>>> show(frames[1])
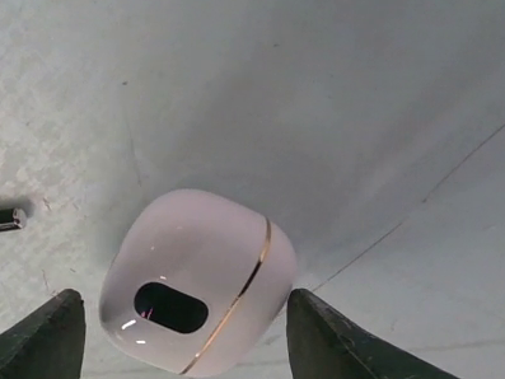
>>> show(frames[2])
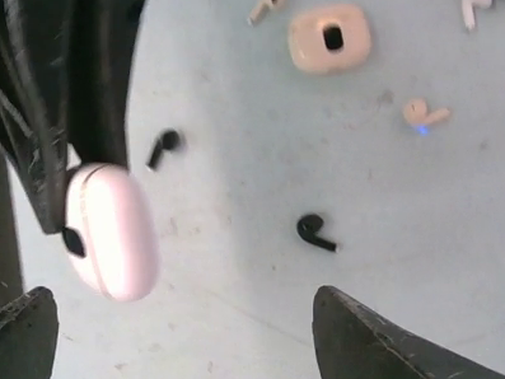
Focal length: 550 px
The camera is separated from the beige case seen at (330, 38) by thirty-eight centimetres.
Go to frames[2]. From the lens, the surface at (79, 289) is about thirty-five centimetres away.
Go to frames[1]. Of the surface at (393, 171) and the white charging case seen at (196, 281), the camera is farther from the surface at (393, 171).
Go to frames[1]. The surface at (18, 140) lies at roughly fourteen centimetres from the camera.
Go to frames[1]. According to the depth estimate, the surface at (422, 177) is fifteen centimetres from the camera.
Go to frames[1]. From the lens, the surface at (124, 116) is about fourteen centimetres away.
